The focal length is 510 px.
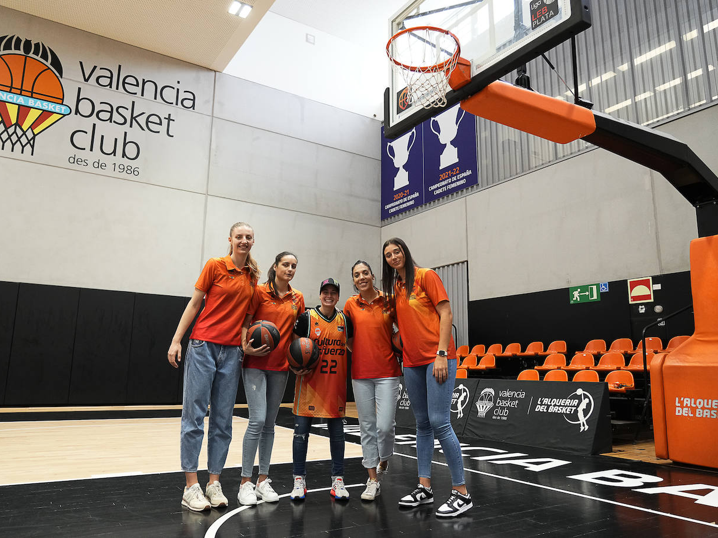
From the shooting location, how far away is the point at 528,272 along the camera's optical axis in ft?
32.6

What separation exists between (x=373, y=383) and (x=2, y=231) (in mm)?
9039

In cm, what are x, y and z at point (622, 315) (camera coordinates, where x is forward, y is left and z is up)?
(840, -429, -76)

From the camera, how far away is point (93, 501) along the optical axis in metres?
3.06

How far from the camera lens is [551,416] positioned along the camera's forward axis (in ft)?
18.3

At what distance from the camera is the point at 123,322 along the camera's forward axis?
10067 mm

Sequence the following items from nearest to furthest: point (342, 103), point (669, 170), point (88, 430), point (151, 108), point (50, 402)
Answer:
point (669, 170) < point (88, 430) < point (50, 402) < point (151, 108) < point (342, 103)

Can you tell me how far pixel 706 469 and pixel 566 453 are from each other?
1169mm

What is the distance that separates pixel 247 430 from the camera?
309cm

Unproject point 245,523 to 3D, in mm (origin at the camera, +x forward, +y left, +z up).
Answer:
(2674, 599, -1342)

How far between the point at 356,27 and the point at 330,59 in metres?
1.03

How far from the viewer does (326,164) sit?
13126 millimetres

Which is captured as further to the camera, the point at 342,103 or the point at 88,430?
the point at 342,103

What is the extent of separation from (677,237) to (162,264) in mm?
9419

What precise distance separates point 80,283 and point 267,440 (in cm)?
829

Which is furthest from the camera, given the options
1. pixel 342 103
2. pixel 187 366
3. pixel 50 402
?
pixel 342 103

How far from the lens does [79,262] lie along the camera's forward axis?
32.4 feet

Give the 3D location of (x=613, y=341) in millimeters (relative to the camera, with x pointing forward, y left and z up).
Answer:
(8450, -4164, -1191)

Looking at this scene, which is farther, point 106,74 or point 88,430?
point 106,74

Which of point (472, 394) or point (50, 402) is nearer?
point (472, 394)

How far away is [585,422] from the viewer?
17.2 feet

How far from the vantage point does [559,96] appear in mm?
9865

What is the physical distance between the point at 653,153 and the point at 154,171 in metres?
9.46
